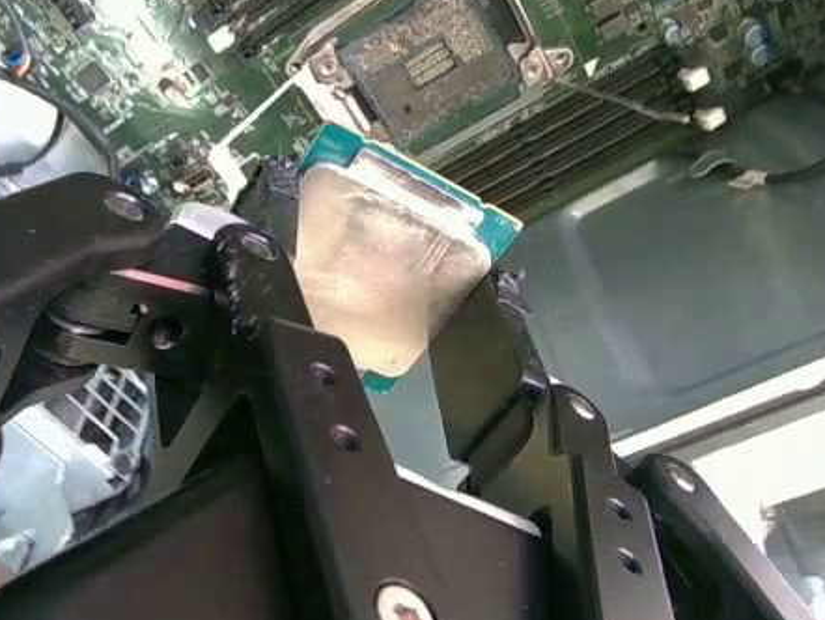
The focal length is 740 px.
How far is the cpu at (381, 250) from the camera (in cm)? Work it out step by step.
Real size ≈ 4.1 cm
Edges: (298, 182), (453, 309)
Size in pixels = √((453 - 298)² + (309 - 182)²) = 200 px
Depth = focal length × real size / size in pixels = 740 × 4.1 / 200 = 15.2 cm
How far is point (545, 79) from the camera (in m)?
0.303
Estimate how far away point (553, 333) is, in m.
0.289
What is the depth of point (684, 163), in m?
0.319
